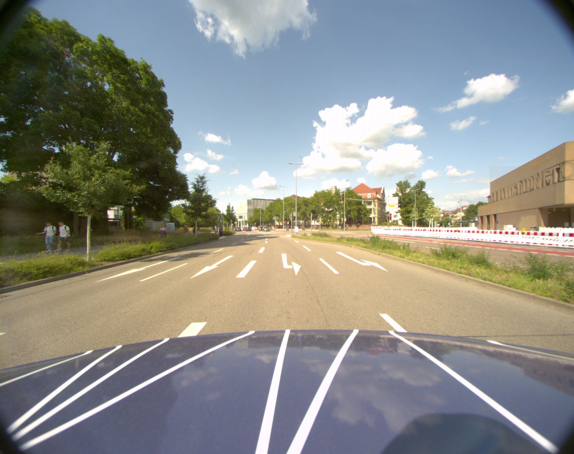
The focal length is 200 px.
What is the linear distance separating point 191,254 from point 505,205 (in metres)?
34.9

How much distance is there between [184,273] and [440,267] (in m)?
9.55

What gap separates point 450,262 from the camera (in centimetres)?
800

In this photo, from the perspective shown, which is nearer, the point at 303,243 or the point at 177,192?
the point at 303,243

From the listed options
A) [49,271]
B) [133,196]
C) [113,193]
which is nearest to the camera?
[49,271]

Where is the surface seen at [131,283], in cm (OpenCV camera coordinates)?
(-502, 173, 646)

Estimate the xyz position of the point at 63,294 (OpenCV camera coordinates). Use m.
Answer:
(-6.15, 1.78, 5.53)

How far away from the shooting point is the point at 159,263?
10.2 metres

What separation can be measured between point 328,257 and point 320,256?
591 millimetres

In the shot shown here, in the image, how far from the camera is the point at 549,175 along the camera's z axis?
60.5 ft

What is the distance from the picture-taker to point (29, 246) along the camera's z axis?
12801 millimetres

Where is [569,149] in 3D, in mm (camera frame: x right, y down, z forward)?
(20999, -5953, 15055)

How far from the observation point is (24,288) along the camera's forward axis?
5923 millimetres

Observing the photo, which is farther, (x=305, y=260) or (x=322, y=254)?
(x=322, y=254)

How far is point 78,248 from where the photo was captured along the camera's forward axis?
14068mm

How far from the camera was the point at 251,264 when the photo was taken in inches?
361

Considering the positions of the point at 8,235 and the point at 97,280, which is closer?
the point at 97,280

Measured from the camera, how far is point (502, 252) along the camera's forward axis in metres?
11.7

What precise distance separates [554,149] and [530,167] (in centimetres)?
381

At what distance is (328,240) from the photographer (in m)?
19.8

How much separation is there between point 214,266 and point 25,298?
16.8 feet

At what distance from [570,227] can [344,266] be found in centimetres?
2388

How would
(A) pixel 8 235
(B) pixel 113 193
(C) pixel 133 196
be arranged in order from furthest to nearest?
(A) pixel 8 235, (C) pixel 133 196, (B) pixel 113 193
